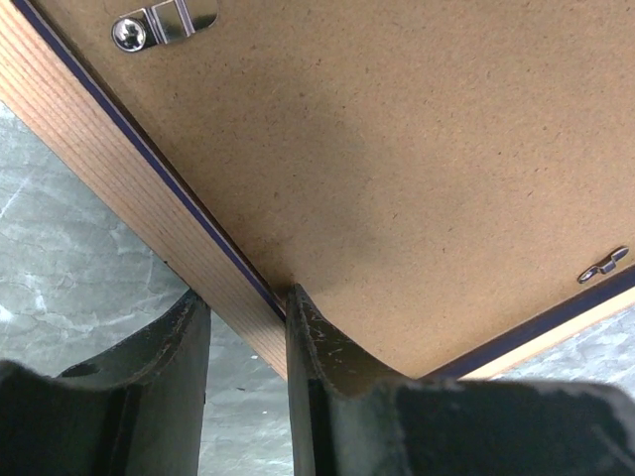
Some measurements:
**Question:** How far does the small metal clip at (606, 265) sit from the gripper fingertips?
A. 32.3 cm B. 16.5 cm
**Answer:** B.

